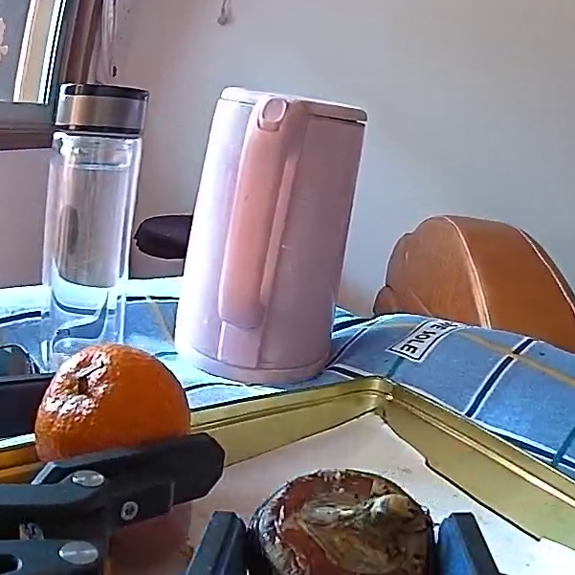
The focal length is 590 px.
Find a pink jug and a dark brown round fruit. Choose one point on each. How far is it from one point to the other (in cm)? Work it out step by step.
Pink jug: at (280, 165), depth ≈ 35.8 cm
Dark brown round fruit: at (339, 548), depth ≈ 11.0 cm
Offset across the image ≈ 17.3 cm
Depth offset = 35.8 - 11.0 = 24.8 cm
Straight-line distance = sqrt(offset across the image^2 + depth offset^2) = sqrt(17.3^2 + 24.8^2) = 30.2 cm
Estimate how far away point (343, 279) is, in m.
2.570
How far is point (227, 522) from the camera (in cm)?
11.3
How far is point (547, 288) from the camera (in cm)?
132.1
